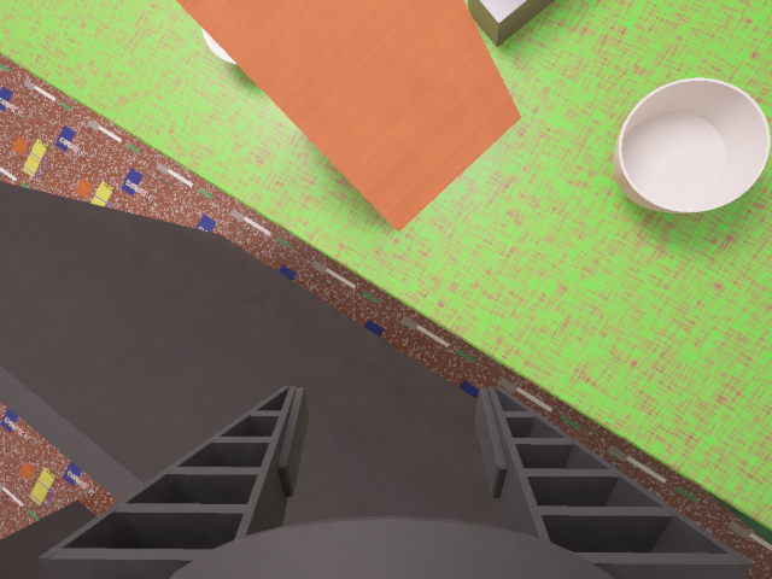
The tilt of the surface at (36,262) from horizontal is 90°.
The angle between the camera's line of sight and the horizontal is 78°.
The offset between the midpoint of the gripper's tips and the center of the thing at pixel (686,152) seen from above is 21.3 cm.
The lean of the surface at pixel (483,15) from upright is 1°.
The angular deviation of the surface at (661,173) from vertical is 90°.
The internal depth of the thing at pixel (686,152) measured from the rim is 3.4 cm.
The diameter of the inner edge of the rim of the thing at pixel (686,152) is 8.7 cm.
